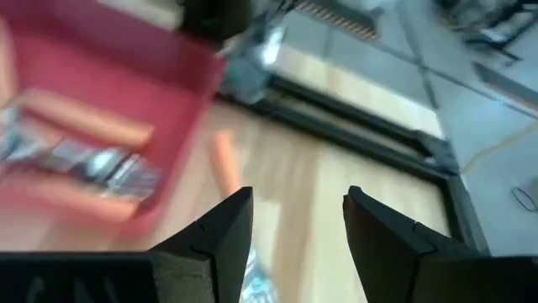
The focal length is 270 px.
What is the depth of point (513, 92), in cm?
281.0
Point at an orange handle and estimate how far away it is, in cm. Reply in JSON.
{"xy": [122, 131], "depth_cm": 25.5}
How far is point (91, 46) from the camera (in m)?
0.292
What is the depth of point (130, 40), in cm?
28.4
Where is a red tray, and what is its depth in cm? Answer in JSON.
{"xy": [96, 55], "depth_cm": 29.9}
